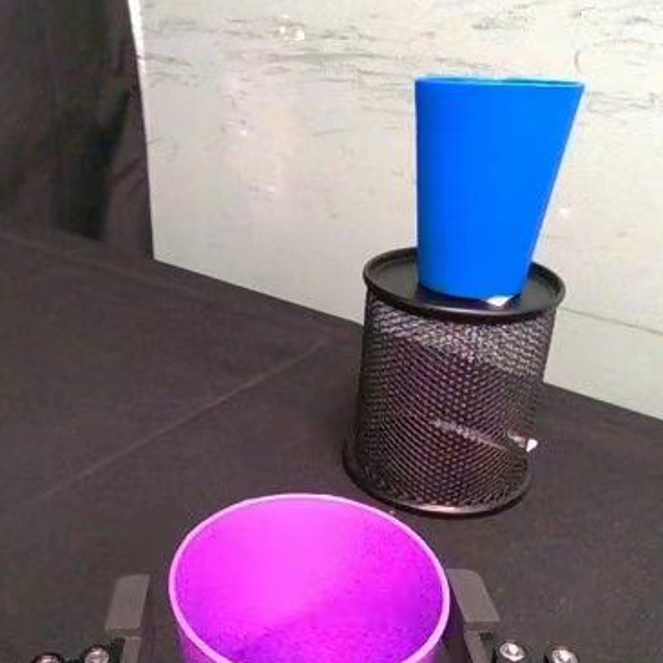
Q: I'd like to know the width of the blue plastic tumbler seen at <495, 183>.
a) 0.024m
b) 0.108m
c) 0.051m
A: c)
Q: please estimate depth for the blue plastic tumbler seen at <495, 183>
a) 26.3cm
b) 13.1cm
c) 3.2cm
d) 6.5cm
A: a)
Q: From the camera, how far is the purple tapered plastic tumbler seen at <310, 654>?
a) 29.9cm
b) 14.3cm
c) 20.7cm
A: c)
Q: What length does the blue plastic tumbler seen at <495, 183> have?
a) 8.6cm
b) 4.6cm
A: a)
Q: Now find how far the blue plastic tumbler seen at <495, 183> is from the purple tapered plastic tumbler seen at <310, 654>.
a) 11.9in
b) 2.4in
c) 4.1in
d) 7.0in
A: d)
